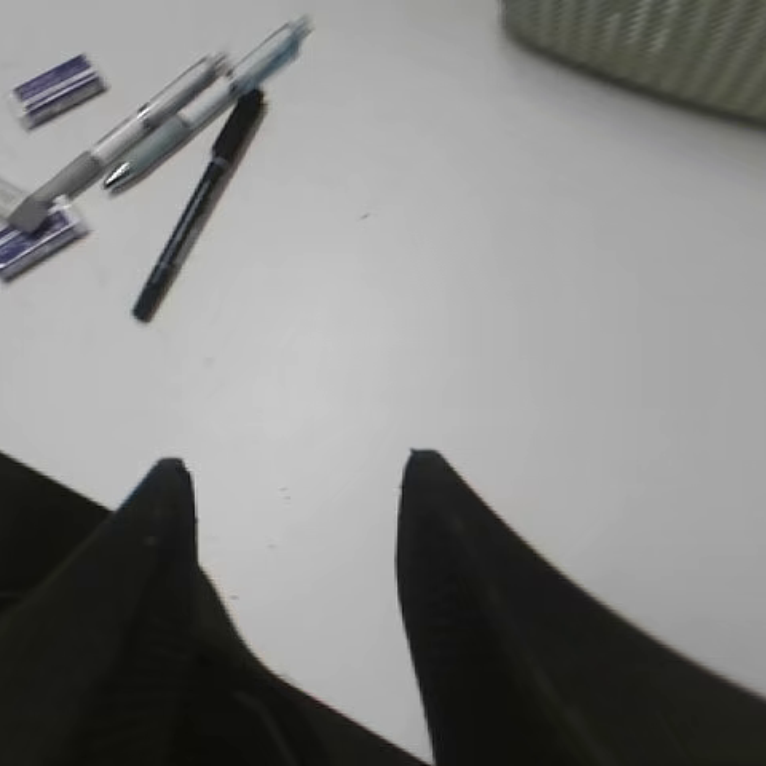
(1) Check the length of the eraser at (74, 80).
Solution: 4.5 cm
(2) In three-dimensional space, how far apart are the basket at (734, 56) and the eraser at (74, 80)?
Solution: 30.9 cm
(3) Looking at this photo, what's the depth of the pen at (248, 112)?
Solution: 39.1 cm
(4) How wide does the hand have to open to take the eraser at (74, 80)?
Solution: 2.1 cm
